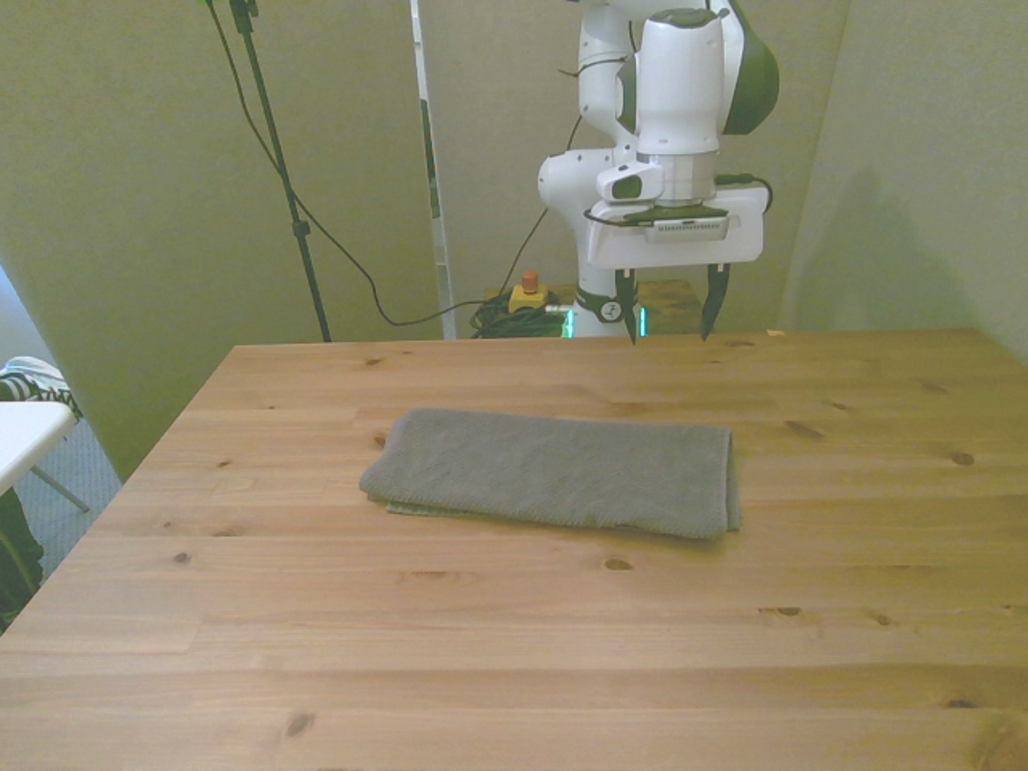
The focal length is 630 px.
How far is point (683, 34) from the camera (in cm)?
59.9
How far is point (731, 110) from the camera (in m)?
0.70
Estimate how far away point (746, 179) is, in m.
0.69
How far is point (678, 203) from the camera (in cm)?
66.6
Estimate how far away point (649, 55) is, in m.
0.62
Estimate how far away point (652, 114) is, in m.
0.64
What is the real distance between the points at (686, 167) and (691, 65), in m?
0.09
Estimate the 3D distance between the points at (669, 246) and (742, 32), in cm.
26.4
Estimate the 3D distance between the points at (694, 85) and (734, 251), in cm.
18.7
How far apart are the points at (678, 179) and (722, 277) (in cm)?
13.9
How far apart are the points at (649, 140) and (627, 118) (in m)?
0.06
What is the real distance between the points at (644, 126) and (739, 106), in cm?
12.6
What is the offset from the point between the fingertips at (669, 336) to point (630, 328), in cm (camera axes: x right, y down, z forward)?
-5.1, -0.9, -1.6
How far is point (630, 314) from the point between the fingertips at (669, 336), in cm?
6.3
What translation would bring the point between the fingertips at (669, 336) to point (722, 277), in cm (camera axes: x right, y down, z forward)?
5.0, -6.5, -4.8
